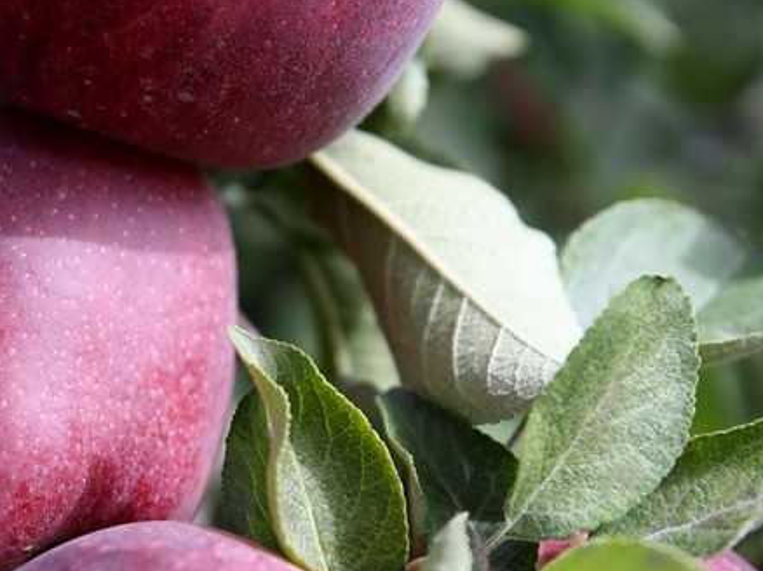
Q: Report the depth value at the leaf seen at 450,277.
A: I'd estimate 35.0 cm.
